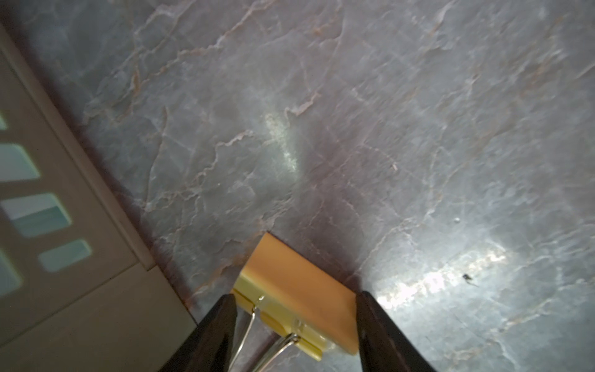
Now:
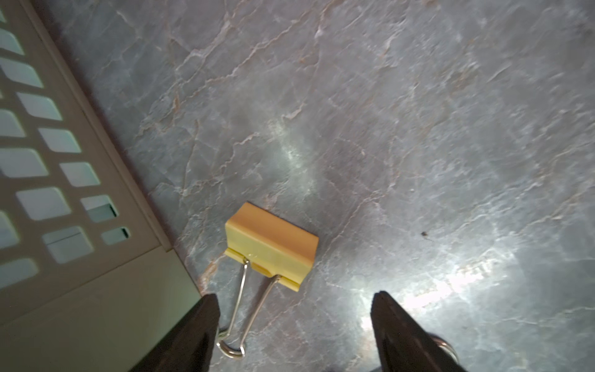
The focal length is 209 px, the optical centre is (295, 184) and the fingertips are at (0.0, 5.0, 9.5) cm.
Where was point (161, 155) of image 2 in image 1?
[115, 154]
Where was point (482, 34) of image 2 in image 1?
[574, 11]
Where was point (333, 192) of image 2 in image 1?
[351, 216]
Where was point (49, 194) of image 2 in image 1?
out of view
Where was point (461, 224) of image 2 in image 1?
[516, 267]
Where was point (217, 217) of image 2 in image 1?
[193, 242]
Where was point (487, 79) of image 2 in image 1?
[574, 76]
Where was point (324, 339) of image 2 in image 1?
out of view
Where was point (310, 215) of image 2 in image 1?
[319, 245]
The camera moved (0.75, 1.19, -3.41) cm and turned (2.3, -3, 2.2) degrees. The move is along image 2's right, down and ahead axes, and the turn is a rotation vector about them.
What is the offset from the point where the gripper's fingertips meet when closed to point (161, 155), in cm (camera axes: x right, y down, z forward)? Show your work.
Same point in image 1: (115, 154)
Lens distortion: small
With the camera's turn undone = (115, 154) rotated by (-2.3, 3, -2.2) degrees = (133, 170)
Parallax in x = 133 − 161 = -28 px
Pixels from centre = 133 − 295 = -162 px
Depth = (focal length × move right − pixels from centre × move ahead) ÷ parallax = (209 × 0.75 − (-162) × (-3.41)) ÷ (-28) = (156.75 − 552.42) ÷ (-28) = -395.67 ÷ (-28) = 14.1 cm
Right of the camera ≈ -9.0 cm
Down from the camera ≈ -1.8 cm
From the fingertips = (right, down, depth) − fingertips = (-9.0, -1.8, 14.1) − (0.0, 5.0, 9.5) = (-9.0, -6.8, 4.6) cm
Would closing now pinch that exact spot? no
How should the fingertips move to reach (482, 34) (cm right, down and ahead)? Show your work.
Same point in image 1: (574, 11)
Lens distortion: small
With the camera's turn undone = (574, 11) rotated by (-2.3, 3, -2.2) degrees = (589, 2)
Parallax in x = 589 − 482 = 107 px
Pixels from centre = 589 − 295 = 294 px
Depth = (focal length × move right − pixels from centre × move ahead) ÷ parallax = (209 × 0.75 − 294 × (-3.41)) ÷ 107 = (156.75 − (-1002.54)) ÷ 107 = 1159.29 ÷ 107 = 10.8 cm
Right of the camera ≈ 9.7 cm
Down from the camera ≈ -7.2 cm
From the fingertips = (right, down, depth) − fingertips = (9.7, -7.2, 10.8) − (0.0, 5.0, 9.5) = (9.7, -12.2, 1.3) cm
Would closing now pinch that exact spot? no
